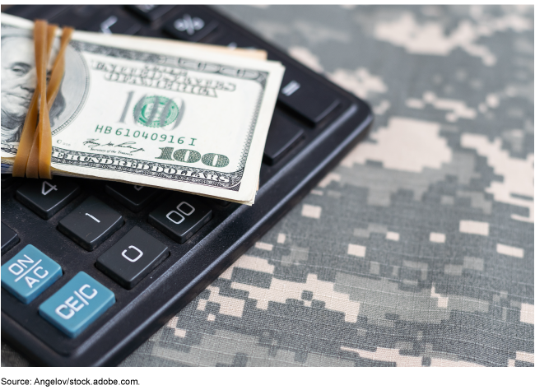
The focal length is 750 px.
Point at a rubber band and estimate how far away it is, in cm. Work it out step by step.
Location: (41, 92)
Edges: (34, 178), (43, 21)
Apparent size = √((43 - 34)² + (178 - 21)²) = 157 px
Actual size ≈ 7.1 cm
Distance = focal length × actual size / apparent size = 750 × 7.1 / 157 = 33.9 cm
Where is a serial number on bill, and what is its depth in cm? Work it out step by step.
Location: (145, 135)
Edges: (95, 128), (194, 142)
Apparent size = √((194 - 95)² + (142 - 128)²) = 100 px
Actual size ≈ 4.4 cm
Distance = focal length × actual size / apparent size = 750 × 4.4 / 100 = 33.0 cm
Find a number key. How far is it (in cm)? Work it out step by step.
Location: (132, 257)
Edges: (104, 272), (161, 243)
Apparent size = √((161 - 104)² + (272 - 243)²) = 64 px
Actual size ≈ 2.6 cm
Distance = focal length × actual size / apparent size = 750 × 2.6 / 64 = 30.5 cm
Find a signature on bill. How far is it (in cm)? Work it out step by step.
Location: (123, 145)
Edges: (83, 142), (144, 150)
Apparent size = √((144 - 83)² + (150 - 142)²) = 62 px
Actual size ≈ 2.7 cm
Distance = focal length × actual size / apparent size = 750 × 2.7 / 62 = 32.7 cm
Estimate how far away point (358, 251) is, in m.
0.332
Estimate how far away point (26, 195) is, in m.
0.312
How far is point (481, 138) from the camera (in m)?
0.376
